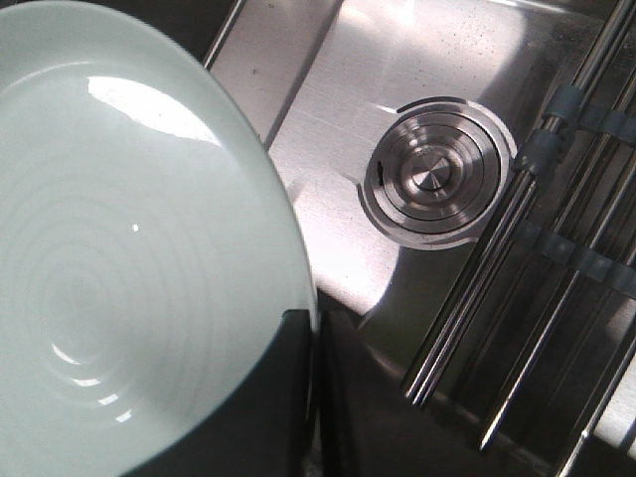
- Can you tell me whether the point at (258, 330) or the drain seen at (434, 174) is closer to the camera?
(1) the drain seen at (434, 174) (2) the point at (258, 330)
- 2
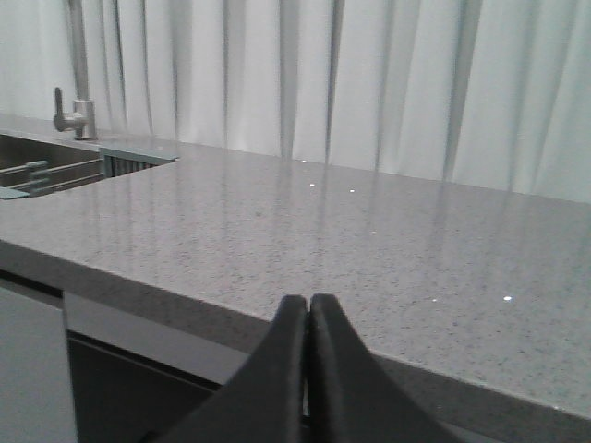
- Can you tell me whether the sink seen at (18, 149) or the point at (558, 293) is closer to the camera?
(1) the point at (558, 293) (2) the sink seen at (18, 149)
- 1
